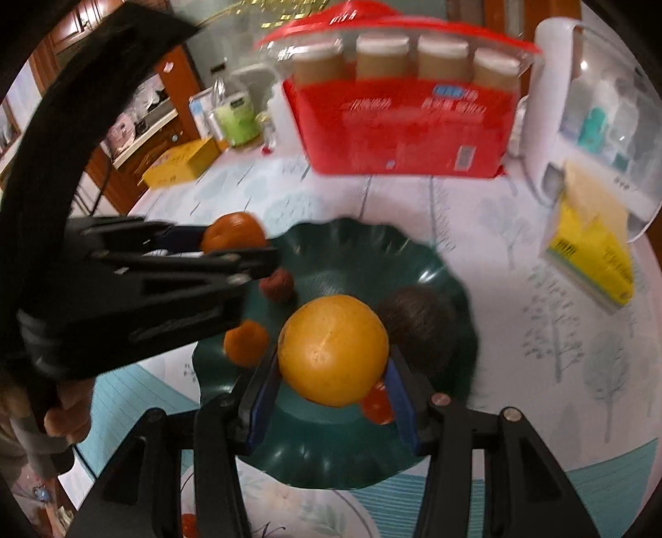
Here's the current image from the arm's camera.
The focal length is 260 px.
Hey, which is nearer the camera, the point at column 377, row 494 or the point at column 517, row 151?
The point at column 377, row 494.
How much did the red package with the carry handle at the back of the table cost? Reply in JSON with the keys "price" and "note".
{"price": null, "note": "The price can't be told from the photo."}
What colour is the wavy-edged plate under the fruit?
Dark green.
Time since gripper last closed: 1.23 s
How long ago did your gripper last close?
Your gripper last closed 1.23 s ago.
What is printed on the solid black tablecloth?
It's white, printed with trees.
